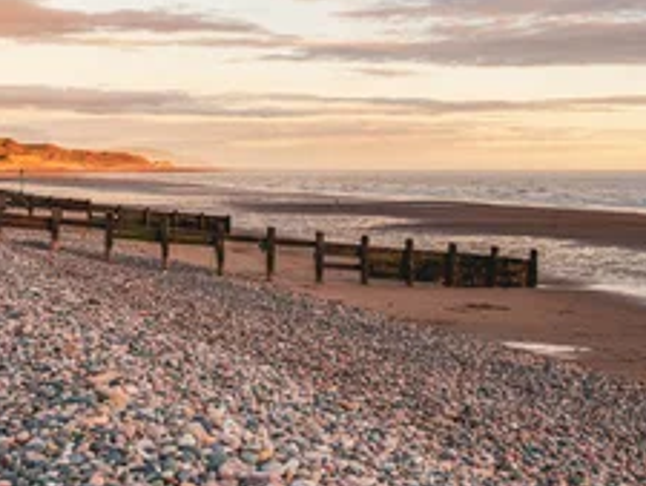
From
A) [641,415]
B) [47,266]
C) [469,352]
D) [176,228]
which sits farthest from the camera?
[176,228]

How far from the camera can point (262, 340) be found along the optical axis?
2018cm

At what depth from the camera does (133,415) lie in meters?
10.6

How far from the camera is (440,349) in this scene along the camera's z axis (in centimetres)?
2109

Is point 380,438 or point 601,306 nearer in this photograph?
point 380,438

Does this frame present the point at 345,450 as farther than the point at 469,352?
No

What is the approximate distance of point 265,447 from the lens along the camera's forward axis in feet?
32.3

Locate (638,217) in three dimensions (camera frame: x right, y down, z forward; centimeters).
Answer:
(2164, -173, 7213)

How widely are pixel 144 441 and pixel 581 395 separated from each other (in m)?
9.40

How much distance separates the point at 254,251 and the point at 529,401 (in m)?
26.5

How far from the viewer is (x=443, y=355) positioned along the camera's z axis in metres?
20.3

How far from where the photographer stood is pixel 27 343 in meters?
13.6

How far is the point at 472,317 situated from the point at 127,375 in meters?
16.9

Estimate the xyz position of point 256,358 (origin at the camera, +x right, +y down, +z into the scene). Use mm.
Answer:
(-1050, 1875, 18032)

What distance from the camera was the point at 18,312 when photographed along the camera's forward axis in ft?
52.7

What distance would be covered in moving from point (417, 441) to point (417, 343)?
918cm

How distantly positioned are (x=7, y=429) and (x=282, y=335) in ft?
36.5

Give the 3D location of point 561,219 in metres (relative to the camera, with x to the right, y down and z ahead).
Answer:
(15.80, -1.50, 70.16)

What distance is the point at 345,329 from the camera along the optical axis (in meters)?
22.9

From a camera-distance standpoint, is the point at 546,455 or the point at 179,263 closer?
the point at 546,455

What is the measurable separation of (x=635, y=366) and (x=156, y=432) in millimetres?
13409

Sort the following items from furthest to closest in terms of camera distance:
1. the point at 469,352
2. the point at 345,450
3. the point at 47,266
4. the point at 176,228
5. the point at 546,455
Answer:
the point at 176,228
the point at 47,266
the point at 469,352
the point at 546,455
the point at 345,450

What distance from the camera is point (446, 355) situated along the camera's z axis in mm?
20364
